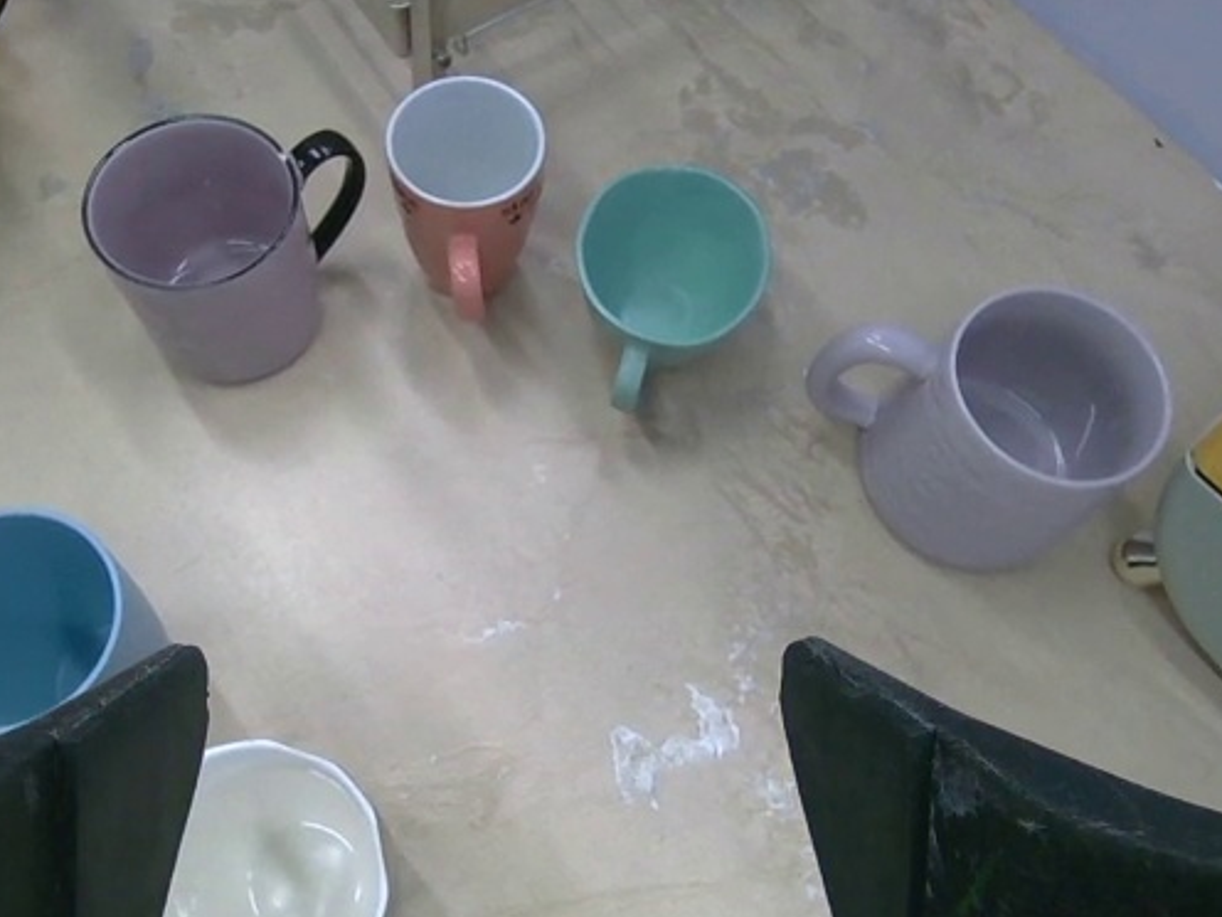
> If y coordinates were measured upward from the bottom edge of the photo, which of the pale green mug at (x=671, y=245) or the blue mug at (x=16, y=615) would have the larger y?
the pale green mug
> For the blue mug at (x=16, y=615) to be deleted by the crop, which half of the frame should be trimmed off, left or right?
left
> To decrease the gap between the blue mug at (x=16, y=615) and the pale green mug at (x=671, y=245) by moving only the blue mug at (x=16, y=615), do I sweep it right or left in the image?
right
